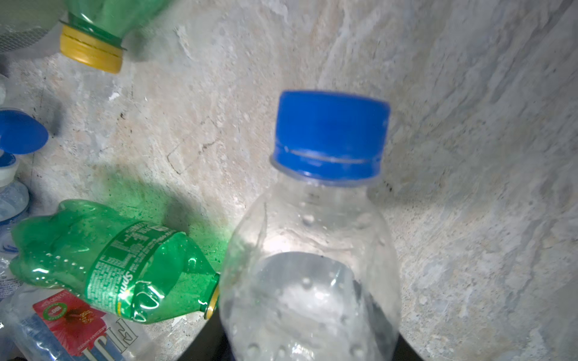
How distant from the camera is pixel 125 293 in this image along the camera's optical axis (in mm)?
130

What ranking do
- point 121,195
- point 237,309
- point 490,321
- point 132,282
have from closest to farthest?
point 237,309, point 132,282, point 490,321, point 121,195

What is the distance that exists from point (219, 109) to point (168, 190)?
0.083m

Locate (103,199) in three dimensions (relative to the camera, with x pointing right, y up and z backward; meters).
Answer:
(-0.185, -0.019, -0.195)

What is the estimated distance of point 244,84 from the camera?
0.155 m

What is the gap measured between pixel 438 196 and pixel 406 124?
54 millimetres

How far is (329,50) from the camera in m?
0.142

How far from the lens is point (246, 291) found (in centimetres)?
6.9

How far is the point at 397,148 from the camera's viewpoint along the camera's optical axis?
144 millimetres

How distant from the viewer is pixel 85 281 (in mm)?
130

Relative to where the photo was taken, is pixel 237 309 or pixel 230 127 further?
pixel 230 127

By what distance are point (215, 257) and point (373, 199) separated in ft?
0.473

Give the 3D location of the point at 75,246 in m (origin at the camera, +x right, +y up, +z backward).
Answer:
(-0.149, -0.043, -0.136)

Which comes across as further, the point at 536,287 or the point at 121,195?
the point at 121,195

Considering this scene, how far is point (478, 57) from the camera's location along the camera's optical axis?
5.06 inches

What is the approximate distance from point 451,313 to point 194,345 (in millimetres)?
184

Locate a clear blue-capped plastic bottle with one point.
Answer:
(312, 250)

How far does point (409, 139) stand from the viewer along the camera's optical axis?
142 mm
